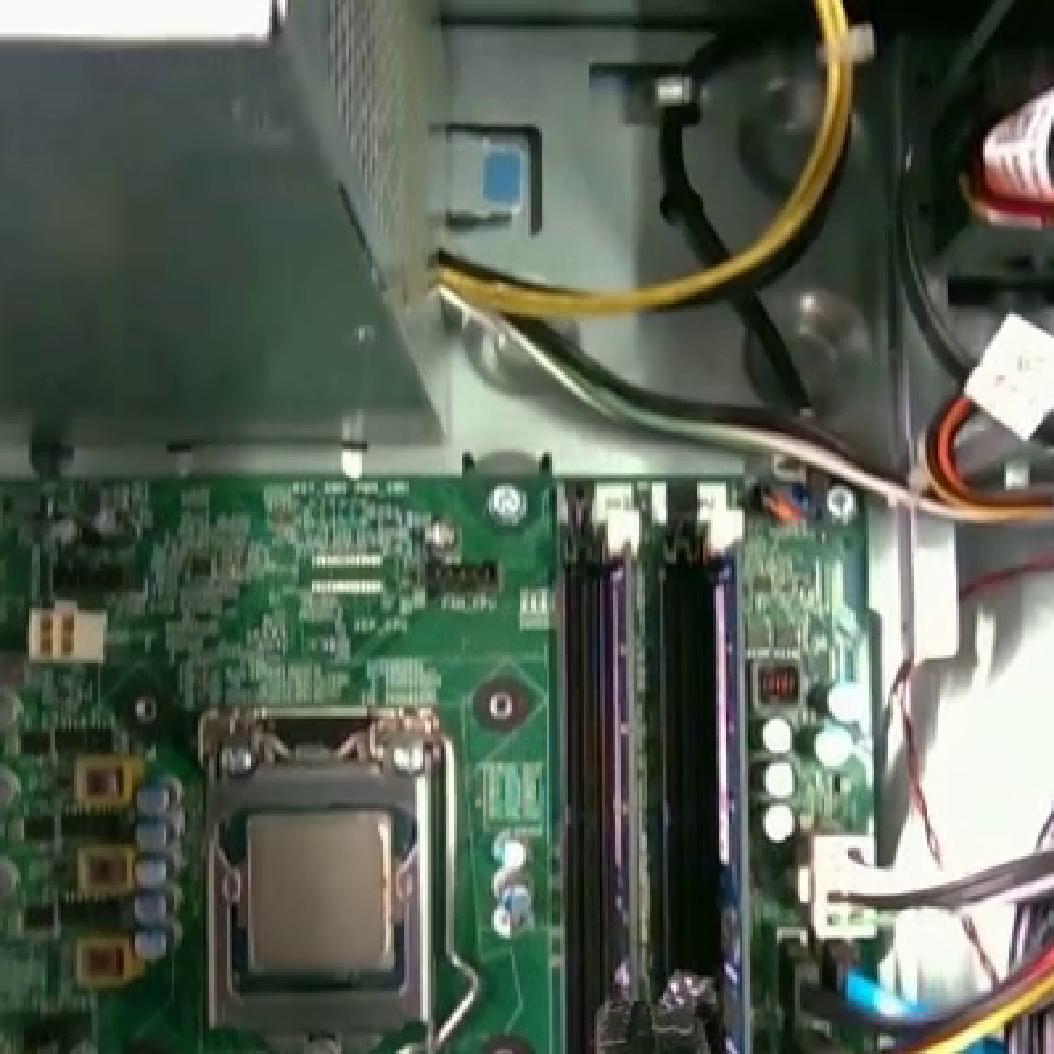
Were the CPU socket and the square metal processor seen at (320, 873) placed side by side, the wider one would be the CPU socket.
To sit at the horizontal centre of the frame, the CPU socket should move right.
Horizontal centring requires the square metal processor to move toward the right.
